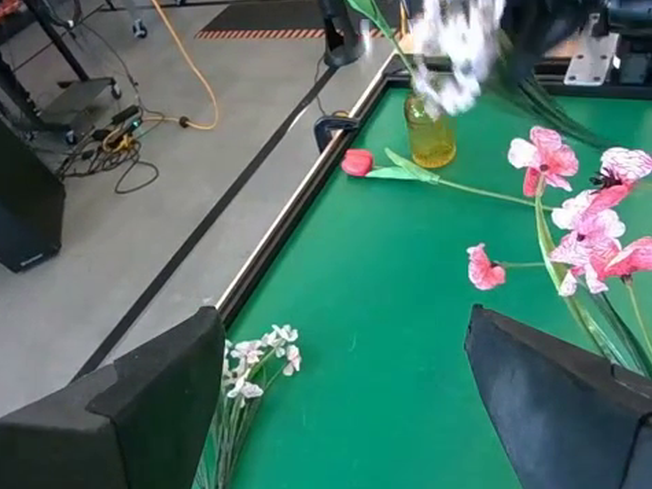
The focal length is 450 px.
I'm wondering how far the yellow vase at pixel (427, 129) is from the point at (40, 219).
2.22 meters
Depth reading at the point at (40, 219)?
2.17 meters
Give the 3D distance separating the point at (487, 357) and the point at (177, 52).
3.73 meters
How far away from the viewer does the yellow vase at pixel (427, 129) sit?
0.61 meters
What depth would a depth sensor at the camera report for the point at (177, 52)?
3.32 meters
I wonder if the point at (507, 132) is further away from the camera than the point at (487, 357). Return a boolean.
true
